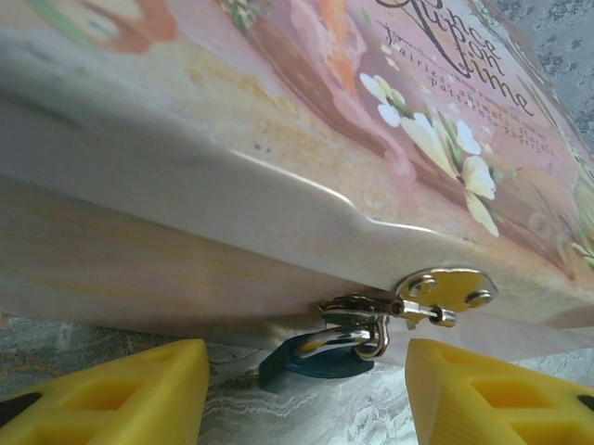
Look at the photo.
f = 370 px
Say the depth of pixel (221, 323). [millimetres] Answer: The z-distance from the camera to pixel (221, 323) is 92 mm.
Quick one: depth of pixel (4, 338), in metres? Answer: From where the picture was taken, pixel (4, 338) is about 0.086 m away.
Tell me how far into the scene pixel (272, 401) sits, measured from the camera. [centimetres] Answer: Pixel (272, 401) has a depth from the camera of 11.6 cm.
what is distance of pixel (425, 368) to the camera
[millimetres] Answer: Seen from the camera, pixel (425, 368) lies at a depth of 80 mm.
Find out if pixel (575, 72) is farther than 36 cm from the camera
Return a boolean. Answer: True
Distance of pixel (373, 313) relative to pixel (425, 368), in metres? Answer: The real-world distance between pixel (425, 368) and pixel (373, 313) is approximately 0.022 m.
